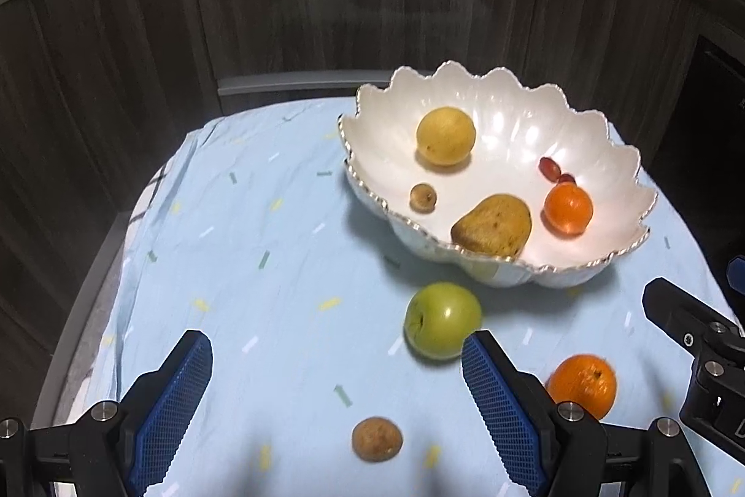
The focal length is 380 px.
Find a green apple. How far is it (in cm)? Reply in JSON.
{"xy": [442, 319], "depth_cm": 20.8}
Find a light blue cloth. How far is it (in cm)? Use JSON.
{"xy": [243, 246], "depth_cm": 29.6}
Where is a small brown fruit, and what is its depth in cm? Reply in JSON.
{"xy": [375, 438], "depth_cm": 17.8}
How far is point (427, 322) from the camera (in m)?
0.211
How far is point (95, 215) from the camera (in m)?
0.810
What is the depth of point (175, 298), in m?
0.261
